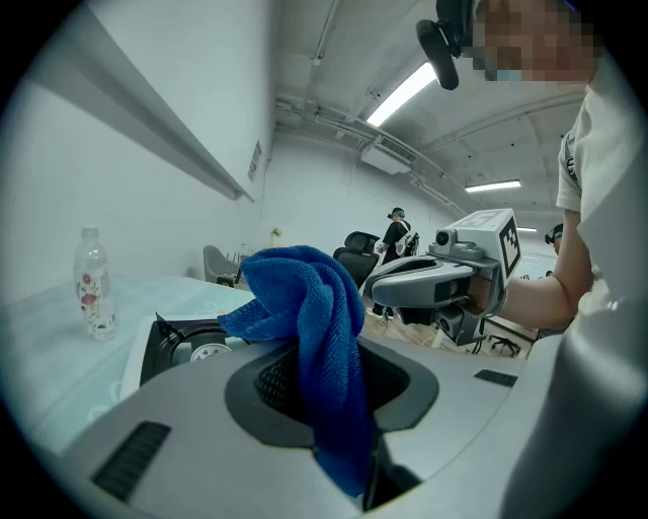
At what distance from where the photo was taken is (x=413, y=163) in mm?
2513

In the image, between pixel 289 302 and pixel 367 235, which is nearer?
pixel 289 302

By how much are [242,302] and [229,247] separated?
6.383 ft

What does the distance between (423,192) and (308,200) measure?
10.314ft

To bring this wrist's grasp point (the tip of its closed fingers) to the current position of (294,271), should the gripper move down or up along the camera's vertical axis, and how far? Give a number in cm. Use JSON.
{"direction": "up", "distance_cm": 4.6}

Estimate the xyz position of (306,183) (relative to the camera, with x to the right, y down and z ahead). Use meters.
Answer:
(-0.363, -1.458, 2.794)

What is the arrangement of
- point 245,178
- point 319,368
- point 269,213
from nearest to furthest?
point 319,368, point 245,178, point 269,213

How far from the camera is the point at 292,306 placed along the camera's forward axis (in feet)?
0.294

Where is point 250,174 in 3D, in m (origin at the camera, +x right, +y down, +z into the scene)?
(-1.072, -1.211, 1.918)

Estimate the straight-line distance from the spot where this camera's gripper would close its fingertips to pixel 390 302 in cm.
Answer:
5.4

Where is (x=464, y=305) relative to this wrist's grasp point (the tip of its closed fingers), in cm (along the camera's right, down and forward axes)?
(15.4, 0.1, 2.7)

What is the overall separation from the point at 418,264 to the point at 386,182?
3.752 metres

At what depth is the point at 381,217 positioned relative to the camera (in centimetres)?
327.5

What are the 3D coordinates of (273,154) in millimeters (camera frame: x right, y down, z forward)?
(-989, -2022, 2550)

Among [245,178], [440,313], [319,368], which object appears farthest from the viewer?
[245,178]

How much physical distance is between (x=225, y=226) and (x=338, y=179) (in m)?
2.305

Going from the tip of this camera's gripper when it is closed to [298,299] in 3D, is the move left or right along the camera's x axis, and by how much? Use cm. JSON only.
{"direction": "left", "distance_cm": 2.4}

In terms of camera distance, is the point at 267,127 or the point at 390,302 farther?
the point at 267,127

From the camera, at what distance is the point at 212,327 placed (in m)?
0.231

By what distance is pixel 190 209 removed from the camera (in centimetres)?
96.3

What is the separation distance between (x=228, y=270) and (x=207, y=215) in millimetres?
588

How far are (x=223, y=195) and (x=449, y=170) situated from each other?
196.92 inches

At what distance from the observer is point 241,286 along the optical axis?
135.9cm

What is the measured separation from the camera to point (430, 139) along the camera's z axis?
216.9 centimetres

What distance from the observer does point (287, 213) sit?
2776mm

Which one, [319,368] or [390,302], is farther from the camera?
[390,302]

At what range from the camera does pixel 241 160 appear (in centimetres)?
139.1
